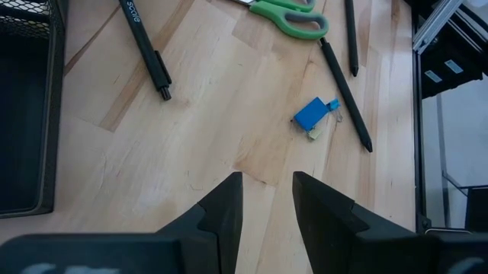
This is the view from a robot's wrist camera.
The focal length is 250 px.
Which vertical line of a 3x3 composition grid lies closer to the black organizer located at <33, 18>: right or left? Left
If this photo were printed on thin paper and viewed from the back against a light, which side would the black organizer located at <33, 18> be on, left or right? Right
